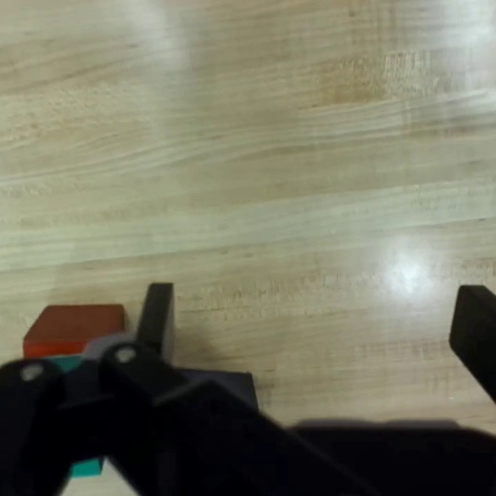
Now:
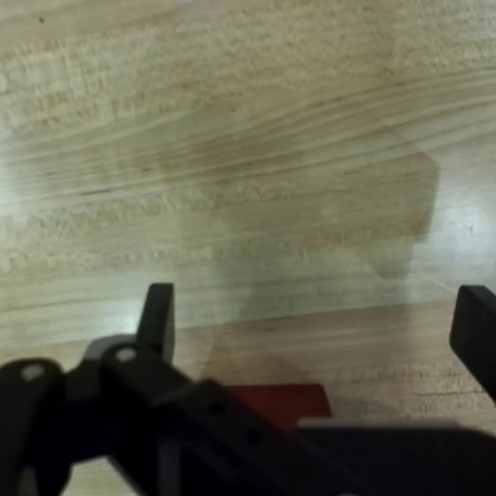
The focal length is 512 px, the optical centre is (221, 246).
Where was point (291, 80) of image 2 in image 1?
[90, 124]
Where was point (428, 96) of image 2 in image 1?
[162, 134]
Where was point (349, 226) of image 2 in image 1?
[130, 204]
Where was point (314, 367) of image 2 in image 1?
[119, 291]
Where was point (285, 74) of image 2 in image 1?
[86, 120]
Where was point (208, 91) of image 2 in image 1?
[46, 128]
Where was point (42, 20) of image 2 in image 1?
out of view
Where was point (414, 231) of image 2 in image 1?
[166, 207]
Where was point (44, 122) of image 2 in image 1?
out of view
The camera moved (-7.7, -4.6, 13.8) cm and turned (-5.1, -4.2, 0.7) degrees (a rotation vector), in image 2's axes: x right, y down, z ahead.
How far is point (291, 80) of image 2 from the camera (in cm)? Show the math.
In image 1: (90, 124)
Lens distortion: small
With the camera's turn undone = (90, 124) rotated by (5.1, 4.2, -0.7) degrees = (125, 78)
Shift in x = 125 - 291 = -166 px
Pixels from centre = 125 - 221 = -96 px
Depth = (focal length * move right - pixels from centre * move ahead) / shift = (512 * (-7.7) - (-96) * 13.8) / (-166) = (-3942.4 - (-1324.8)) / (-166) = -2617.6 / (-166) = 15.8 cm
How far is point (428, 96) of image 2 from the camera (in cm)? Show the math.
In image 1: (162, 134)
Lens distortion: small
With the camera's turn undone = (162, 134) rotated by (5.1, 4.2, -0.7) degrees = (197, 86)
Shift in x = 197 - 428 = -231 px
Pixels from centre = 197 - 221 = -24 px
Depth = (focal length * move right - pixels from centre * move ahead) / shift = (512 * (-7.7) - (-24) * 13.8) / (-231) = (-3942.4 - (-331.2)) / (-231) = -3611.2 / (-231) = 15.6 cm
